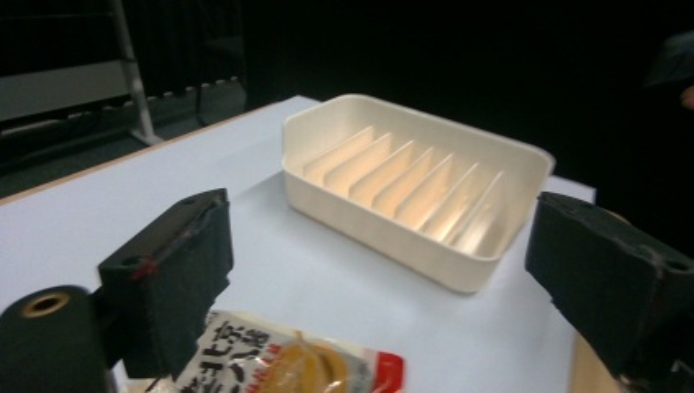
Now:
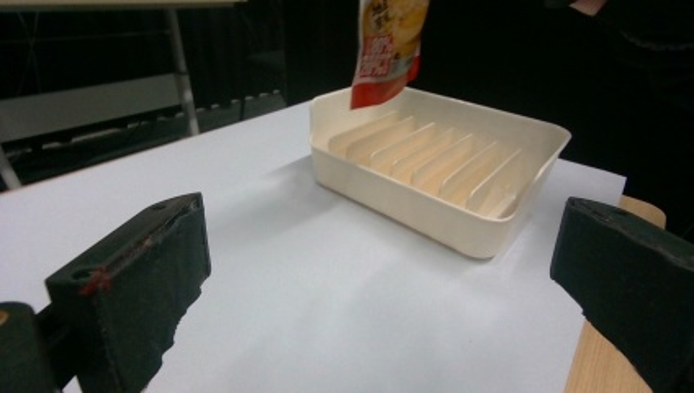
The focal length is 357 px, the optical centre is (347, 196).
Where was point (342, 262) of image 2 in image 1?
[326, 304]
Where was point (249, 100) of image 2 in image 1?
[205, 88]
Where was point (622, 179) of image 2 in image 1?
[593, 190]
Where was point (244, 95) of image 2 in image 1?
[200, 83]
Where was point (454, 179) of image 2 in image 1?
[439, 211]
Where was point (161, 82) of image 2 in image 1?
[106, 70]
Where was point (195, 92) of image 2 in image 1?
[145, 81]
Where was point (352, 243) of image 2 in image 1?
[334, 279]
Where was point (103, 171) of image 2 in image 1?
[44, 198]
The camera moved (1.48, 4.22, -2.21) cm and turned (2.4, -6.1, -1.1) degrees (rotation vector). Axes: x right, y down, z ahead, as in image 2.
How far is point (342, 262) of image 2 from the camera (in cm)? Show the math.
In image 1: (326, 304)
Lens distortion: small
Corrected for the turn = (326, 304) rotated by (-2.4, 6.1, 1.1) degrees = (362, 320)
Disparity in y = 320 − 262 = 58 px
Pixels from centre = 320 − 196 = 124 px
Depth = (focal length × move down − pixels from centre × move ahead) / disparity = (357 × 4.22 − 124 × (-2.21)) / 58 = (1506.54 − (-274.04)) / 58 = 1780.58 / 58 = 30.7 cm
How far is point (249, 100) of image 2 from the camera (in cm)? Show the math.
In image 1: (205, 88)
Lens distortion: small
Corrected for the turn = (205, 88) rotated by (-2.4, 6.1, 1.1) degrees = (251, 105)
Disparity in y = 105 − 100 = 5 px, too small to triangulate
Estimated depth ≈ 249.1 cm
